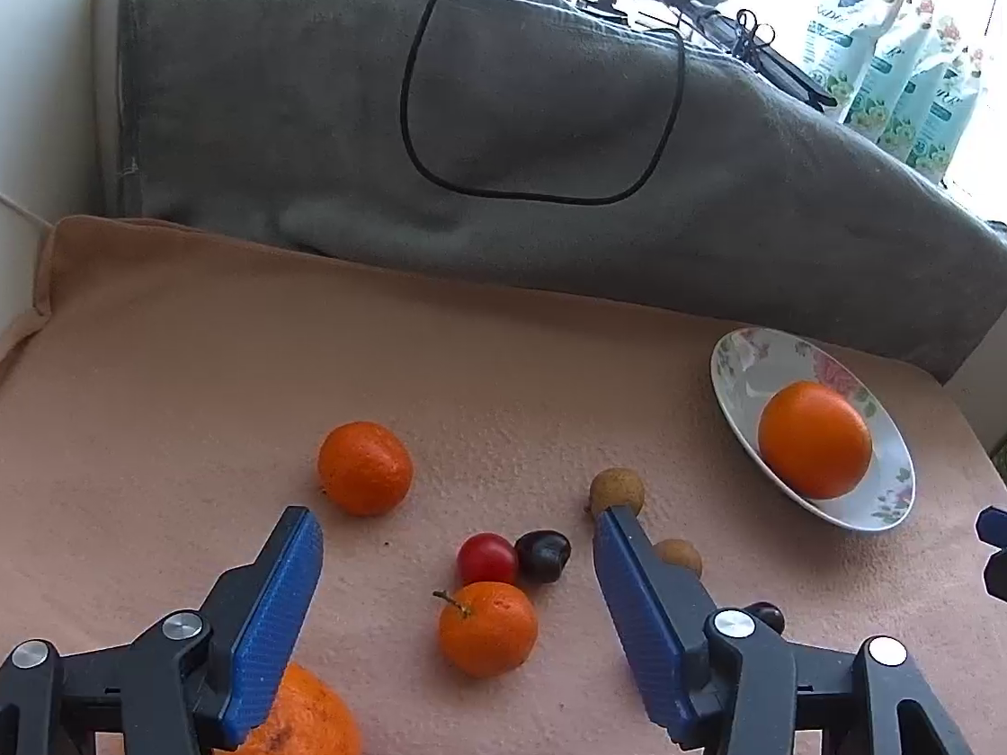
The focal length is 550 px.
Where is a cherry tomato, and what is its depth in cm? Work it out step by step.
Pixel: (486, 556)
Edge pixels: (457, 558), (516, 557)
Size in pixels = √((516 - 457)² + (558 - 557)²) = 59 px
True size ≈ 2.4 cm
Distance from the camera = focal length · true size / size in pixels = 550 · 2.4 / 59 = 22.4 cm
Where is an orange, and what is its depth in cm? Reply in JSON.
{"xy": [816, 443], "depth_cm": 25.8}
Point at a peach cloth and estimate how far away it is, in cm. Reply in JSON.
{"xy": [137, 435], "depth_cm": 22.9}
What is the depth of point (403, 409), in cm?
28.2
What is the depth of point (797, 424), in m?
0.267
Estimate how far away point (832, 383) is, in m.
0.359
